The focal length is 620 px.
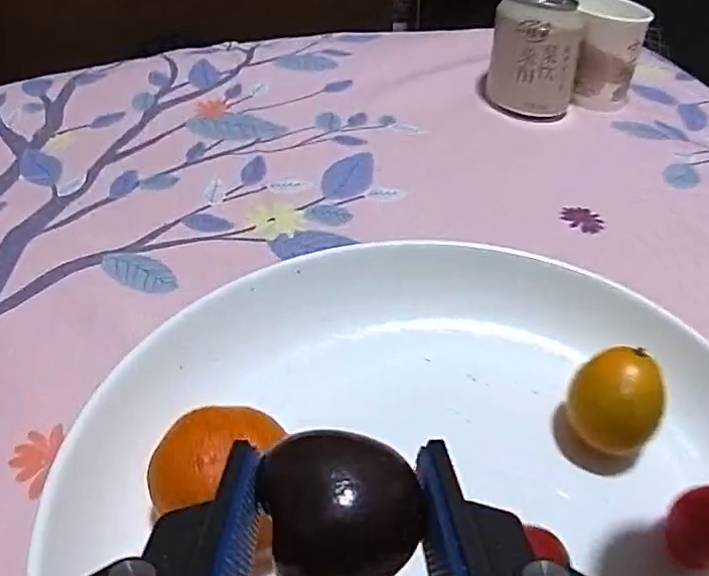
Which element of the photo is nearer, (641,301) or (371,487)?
(371,487)

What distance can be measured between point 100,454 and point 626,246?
0.945ft

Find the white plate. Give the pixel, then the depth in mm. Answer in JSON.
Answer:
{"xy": [445, 289], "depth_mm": 254}

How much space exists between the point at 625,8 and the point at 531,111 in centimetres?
13.6

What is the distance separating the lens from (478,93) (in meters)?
0.467

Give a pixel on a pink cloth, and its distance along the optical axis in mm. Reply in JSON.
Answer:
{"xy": [143, 208], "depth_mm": 334}

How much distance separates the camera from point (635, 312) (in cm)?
23.7

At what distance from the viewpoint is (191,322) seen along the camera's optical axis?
0.217 m

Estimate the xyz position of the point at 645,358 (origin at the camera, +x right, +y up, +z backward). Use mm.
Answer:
(103, -24, -202)

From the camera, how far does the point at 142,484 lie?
18.6 centimetres

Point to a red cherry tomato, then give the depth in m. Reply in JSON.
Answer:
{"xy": [704, 525], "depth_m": 0.165}

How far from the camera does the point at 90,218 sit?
325 millimetres

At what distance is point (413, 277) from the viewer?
253 millimetres

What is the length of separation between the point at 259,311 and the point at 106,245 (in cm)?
12.4

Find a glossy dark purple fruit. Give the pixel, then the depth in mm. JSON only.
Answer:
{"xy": [341, 525], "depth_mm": 101}

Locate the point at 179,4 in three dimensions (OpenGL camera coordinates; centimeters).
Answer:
(-33.6, 55.6, -108.6)

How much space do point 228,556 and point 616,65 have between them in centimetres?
46.4

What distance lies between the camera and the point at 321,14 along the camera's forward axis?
1.168m

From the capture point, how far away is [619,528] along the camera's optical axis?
0.192m

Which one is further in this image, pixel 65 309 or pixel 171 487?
pixel 65 309

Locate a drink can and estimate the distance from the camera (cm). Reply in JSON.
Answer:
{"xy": [530, 51], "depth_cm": 40.5}

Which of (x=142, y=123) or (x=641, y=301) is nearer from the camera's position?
(x=641, y=301)

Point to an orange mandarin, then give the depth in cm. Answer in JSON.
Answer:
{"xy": [207, 455], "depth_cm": 16.0}
